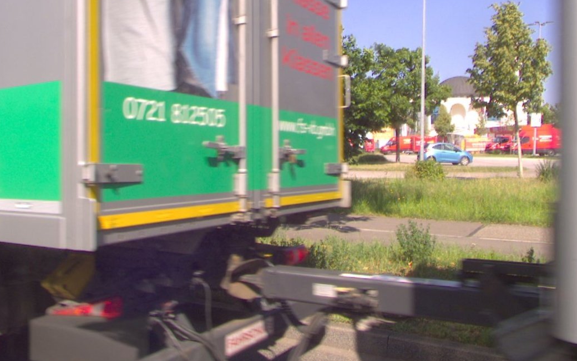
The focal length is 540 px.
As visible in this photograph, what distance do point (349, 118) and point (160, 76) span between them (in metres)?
1.93

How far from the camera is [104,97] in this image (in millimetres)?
1930

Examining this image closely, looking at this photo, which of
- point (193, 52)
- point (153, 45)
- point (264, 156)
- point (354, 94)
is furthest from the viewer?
point (354, 94)

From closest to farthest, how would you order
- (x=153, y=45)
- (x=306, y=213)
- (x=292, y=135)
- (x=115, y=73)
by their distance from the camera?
(x=115, y=73), (x=153, y=45), (x=292, y=135), (x=306, y=213)

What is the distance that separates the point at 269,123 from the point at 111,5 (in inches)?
52.7

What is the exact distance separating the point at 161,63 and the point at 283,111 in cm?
111

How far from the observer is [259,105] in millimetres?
2946

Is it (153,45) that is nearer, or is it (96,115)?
(96,115)

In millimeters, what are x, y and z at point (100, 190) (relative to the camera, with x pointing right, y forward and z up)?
(-656, 1855, -32)

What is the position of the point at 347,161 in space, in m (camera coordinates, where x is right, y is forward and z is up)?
(0.43, 4.05, 0.13)

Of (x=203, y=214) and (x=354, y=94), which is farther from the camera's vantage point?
(x=354, y=94)

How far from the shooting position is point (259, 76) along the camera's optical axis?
290 centimetres

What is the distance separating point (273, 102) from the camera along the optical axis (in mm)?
3100

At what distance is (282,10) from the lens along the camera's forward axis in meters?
3.21

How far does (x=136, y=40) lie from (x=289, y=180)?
137 centimetres

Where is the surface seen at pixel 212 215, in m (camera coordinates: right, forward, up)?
(-0.37, 2.64, -0.16)

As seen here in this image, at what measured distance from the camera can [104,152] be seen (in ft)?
6.34

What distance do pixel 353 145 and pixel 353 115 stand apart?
213 millimetres

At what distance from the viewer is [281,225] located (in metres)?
3.20

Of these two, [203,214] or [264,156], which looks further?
[264,156]

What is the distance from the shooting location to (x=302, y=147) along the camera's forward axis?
11.0 feet

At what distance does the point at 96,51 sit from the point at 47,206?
623mm

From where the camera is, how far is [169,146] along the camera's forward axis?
7.65ft
